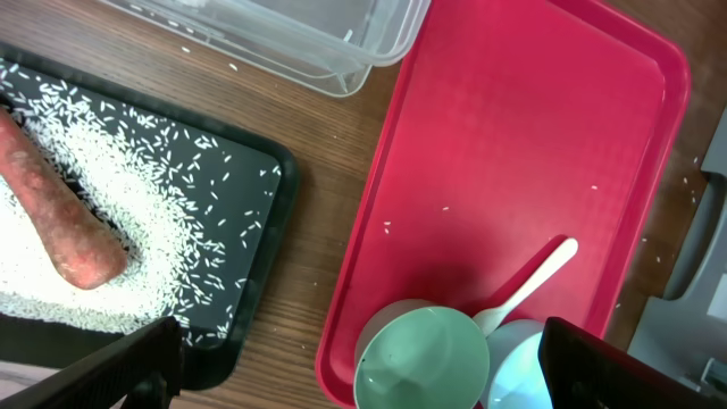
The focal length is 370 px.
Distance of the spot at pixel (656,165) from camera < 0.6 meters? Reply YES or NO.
YES

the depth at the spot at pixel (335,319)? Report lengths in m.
Depth: 0.32 meters.

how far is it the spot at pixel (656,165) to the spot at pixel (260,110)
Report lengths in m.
Approximately 0.40 meters.

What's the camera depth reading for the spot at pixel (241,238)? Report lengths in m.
0.29 meters.

